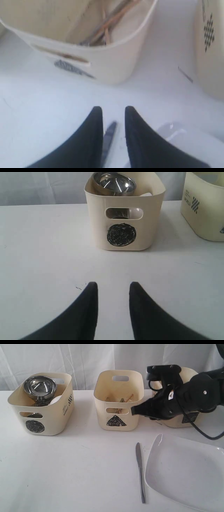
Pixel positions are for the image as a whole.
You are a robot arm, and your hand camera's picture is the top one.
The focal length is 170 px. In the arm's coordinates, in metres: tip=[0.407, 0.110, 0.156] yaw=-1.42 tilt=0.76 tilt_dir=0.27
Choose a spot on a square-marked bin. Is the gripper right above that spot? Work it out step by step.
Square-marked bin: at (211, 63)
Going straight down, the gripper lands at: (120, 138)
Gap right in the picture ≈ 0.121 m
Gap up in the picture ≈ 0.091 m
Picture right, in the arm's axes = (cos(yaw), sin(yaw)) = (cos(-1.42), sin(-1.42)) = (0.150, -0.989)
Picture up, in the arm's axes = (-sin(yaw), cos(yaw)) = (0.989, 0.150)
Move = gap right × picture right + gap up × picture up = 0.121 × (0.150, -0.989) + 0.091 × (0.989, 0.150) = (0.108, -0.106) m
Goal = tip + move = (0.407, 0.110) + (0.108, -0.106) = (0.515, 0.004) m
Length of the move = √(0.108² + (-0.106)²) = 0.151 m
Lined up (within 0.02 m)? 0.151 ≥ 0.02, so no
